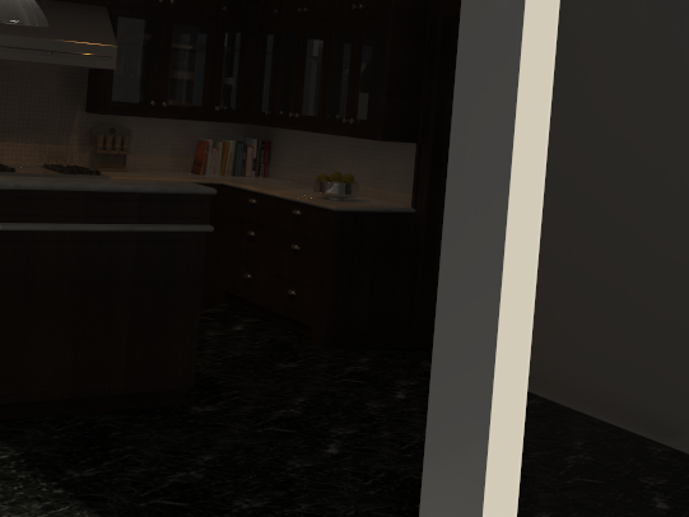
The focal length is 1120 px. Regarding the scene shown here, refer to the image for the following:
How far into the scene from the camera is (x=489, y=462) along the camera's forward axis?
66.6 inches

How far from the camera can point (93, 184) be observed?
17.4ft

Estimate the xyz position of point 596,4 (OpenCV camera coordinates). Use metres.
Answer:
(1.38, -1.38, 5.97)

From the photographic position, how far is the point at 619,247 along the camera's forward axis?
19.3 feet

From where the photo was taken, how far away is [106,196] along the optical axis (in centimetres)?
534

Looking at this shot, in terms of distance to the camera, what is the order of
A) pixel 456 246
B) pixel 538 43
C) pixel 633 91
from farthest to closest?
pixel 633 91, pixel 456 246, pixel 538 43

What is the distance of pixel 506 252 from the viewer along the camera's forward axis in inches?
64.9

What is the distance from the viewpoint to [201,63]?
8.68 metres

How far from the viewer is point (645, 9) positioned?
567cm

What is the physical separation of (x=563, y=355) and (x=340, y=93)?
2551 mm

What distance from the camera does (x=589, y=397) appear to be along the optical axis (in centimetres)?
610

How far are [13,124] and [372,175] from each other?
2.67 metres

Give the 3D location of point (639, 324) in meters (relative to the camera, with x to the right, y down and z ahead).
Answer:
(1.52, 0.34, 5.76)

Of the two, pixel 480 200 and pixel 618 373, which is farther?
pixel 618 373

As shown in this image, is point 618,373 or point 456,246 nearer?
point 456,246

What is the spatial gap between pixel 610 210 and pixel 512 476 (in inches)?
173

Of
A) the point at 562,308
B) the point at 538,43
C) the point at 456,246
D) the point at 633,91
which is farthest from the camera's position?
the point at 562,308

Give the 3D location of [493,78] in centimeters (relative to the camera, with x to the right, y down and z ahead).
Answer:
(22, -27, 166)

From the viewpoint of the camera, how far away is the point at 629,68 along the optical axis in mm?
5772

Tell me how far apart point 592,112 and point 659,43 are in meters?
0.58

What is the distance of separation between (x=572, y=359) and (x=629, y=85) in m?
1.54

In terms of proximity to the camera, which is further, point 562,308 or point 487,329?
point 562,308

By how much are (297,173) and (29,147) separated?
200 centimetres
